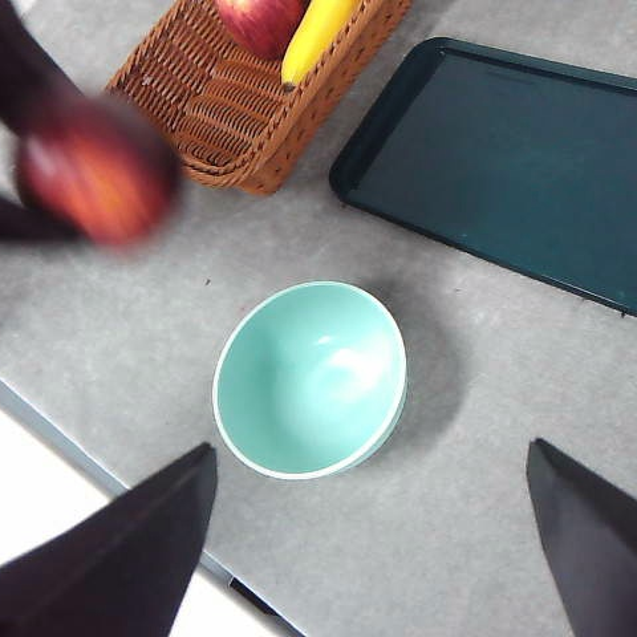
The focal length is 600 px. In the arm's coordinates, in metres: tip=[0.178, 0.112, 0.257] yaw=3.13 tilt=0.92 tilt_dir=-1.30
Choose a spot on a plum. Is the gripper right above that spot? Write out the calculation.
Plum: pixel (97, 167)
Spot straight below the gripper: (520, 575)
Error right in the image ≈ -0.087 m
Error up in the image ≈ 0.096 m
Image right, in the arm's axes = (cos(yaw), sin(yaw)) = (cos(3.13), sin(3.13)) = (-1.000, 0.012)
Image up, in the arm's axes = (-sin(yaw), cos(yaw)) = (-0.012, -1.000)
Move = error right × image right + error up × image up = -0.087 × (-1.000, 0.012) + 0.096 × (-0.012, -1.000) = (0.086, -0.097) m
Target = tip + move = (0.178, 0.112) + (0.086, -0.097) = (0.264, 0.015) m
Distance to move = √(0.086² + (-0.097)²) = 0.130 m
Lined up (within 0.02 m)? 0.130 ≥ 0.02, so no
